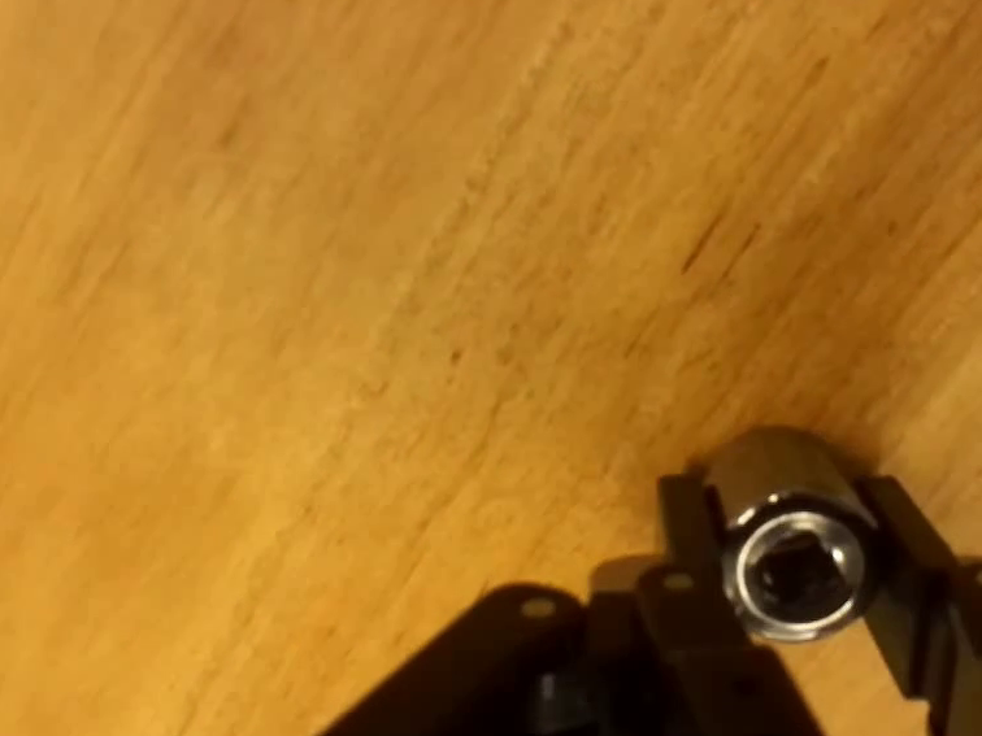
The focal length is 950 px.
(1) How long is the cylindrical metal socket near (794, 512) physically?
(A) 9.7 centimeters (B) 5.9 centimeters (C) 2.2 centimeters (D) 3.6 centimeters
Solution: D
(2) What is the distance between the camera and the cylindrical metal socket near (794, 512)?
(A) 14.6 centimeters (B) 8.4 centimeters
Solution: A
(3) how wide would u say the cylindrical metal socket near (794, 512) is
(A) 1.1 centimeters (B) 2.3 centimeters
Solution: B
